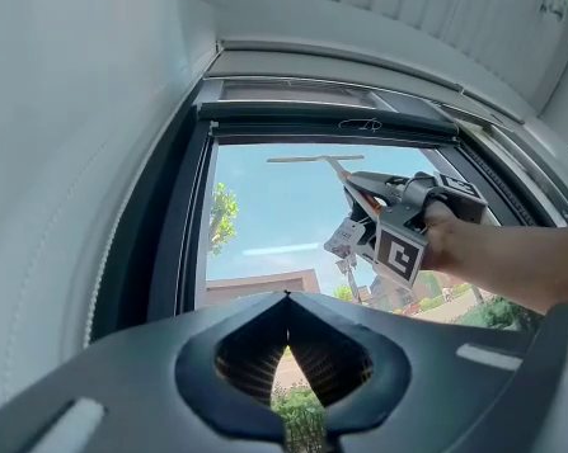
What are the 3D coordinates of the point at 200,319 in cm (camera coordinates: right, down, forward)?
(-3.6, 4.0, 7.7)

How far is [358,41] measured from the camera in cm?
72.2

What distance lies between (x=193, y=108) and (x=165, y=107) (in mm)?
94

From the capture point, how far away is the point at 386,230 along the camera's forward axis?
0.173m

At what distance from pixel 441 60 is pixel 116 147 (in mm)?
1812

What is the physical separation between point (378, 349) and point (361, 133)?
459 mm

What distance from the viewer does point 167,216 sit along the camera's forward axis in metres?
0.214

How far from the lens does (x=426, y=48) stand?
76.3 cm

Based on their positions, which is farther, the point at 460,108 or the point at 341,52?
the point at 341,52

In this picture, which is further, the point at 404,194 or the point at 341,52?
the point at 341,52

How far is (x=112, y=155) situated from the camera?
15.3 centimetres

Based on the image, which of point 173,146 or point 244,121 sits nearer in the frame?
point 173,146

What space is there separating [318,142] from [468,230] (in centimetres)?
34.3

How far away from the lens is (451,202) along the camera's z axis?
0.577 feet

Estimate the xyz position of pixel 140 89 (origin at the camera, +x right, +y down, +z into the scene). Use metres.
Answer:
(-0.193, -0.173, 0.179)

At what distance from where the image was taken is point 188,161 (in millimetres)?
272

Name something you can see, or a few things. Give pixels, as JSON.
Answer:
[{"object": "window glass", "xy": [266, 226]}, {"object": "squeegee", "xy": [318, 159]}]

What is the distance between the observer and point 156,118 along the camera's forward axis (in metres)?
0.238
